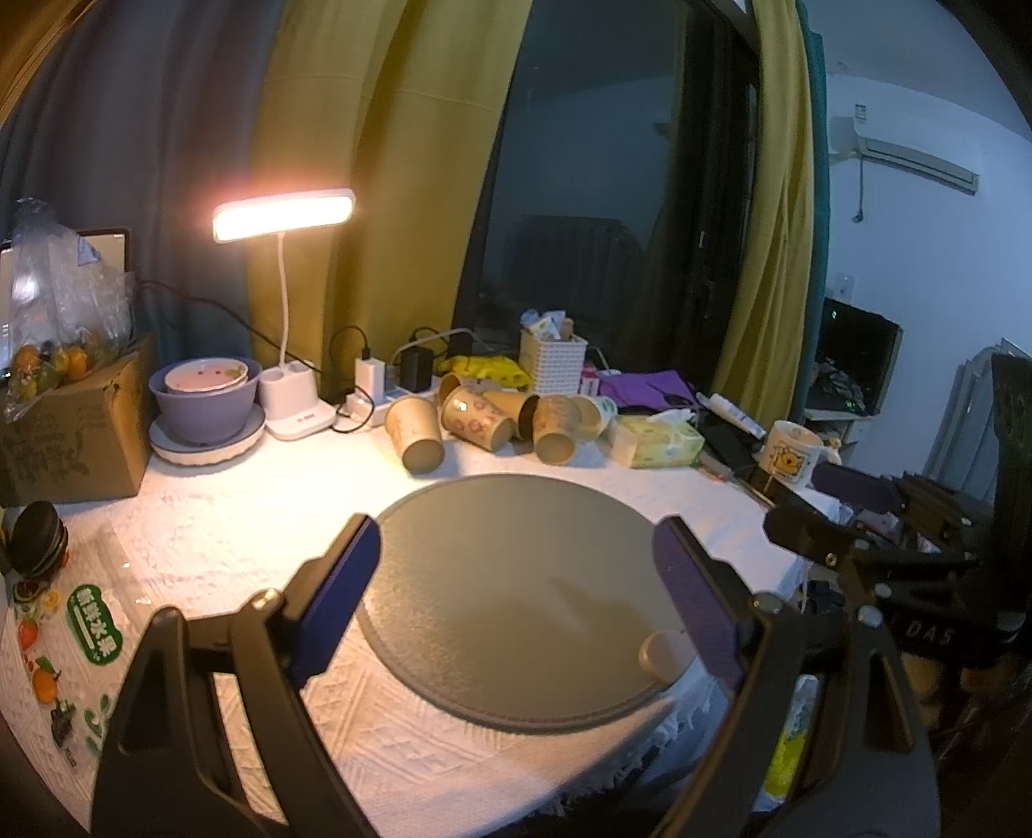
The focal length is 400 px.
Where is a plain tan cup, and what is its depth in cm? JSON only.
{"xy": [410, 420], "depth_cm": 46.1}
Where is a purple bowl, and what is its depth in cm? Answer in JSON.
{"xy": [198, 417], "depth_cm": 35.5}
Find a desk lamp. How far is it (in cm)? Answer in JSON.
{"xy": [295, 411], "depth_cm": 50.5}
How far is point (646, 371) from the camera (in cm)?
132.9
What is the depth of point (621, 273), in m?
1.099
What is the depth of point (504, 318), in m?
0.827
